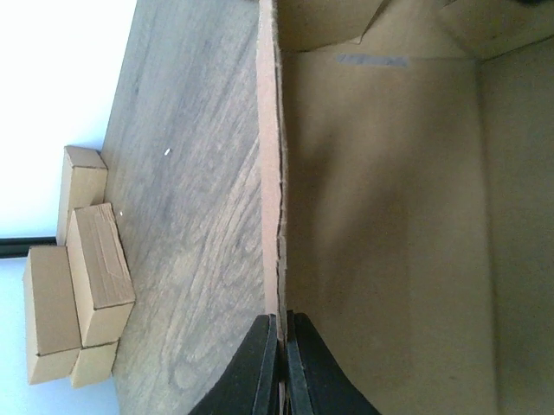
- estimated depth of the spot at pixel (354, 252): 12.7 centimetres
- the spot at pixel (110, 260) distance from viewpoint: 47.3 centimetres
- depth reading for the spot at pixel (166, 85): 38.2 centimetres
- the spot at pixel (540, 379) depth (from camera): 12.2 centimetres
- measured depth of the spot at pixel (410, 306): 12.9 centimetres
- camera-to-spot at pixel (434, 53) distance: 13.6 centimetres
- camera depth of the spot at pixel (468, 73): 14.2 centimetres
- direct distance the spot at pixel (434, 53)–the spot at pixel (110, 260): 47.2 centimetres
